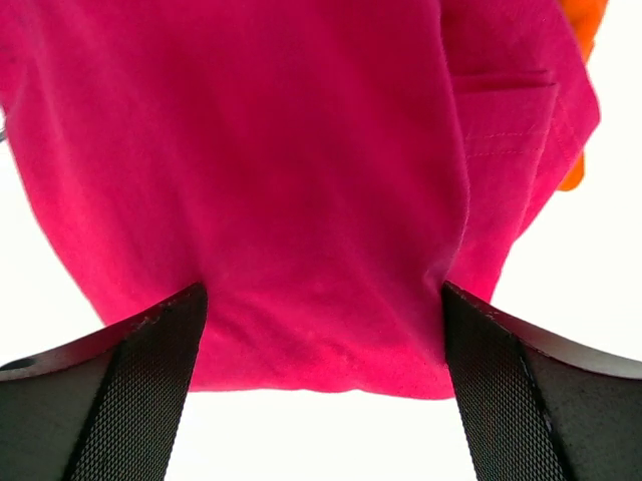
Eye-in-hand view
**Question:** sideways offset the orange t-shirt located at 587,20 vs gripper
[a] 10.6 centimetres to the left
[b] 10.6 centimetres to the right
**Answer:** b

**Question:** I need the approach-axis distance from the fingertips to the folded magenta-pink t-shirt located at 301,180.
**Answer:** 1.5 centimetres

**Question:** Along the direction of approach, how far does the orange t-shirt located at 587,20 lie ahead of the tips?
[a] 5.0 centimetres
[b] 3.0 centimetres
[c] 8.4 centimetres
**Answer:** c

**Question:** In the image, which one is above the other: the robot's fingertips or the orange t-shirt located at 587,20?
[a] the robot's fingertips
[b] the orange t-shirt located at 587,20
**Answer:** b

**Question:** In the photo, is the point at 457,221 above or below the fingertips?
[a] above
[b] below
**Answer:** a

